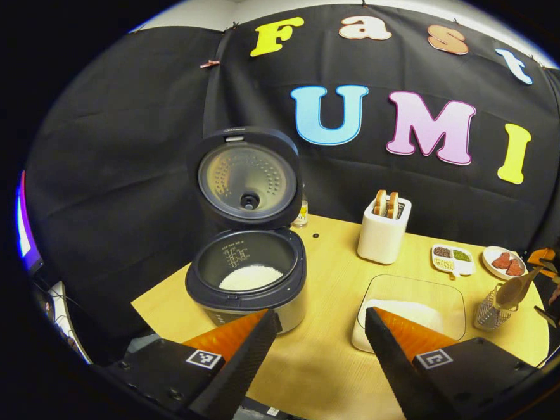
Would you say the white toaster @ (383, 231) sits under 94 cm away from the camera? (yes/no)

Yes.

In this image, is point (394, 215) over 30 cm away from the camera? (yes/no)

Yes.

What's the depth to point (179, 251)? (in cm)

97.7 cm.

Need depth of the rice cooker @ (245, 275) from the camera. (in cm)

47.5 cm.

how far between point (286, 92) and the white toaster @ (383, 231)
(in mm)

797 mm.

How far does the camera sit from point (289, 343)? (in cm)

32.6 cm.

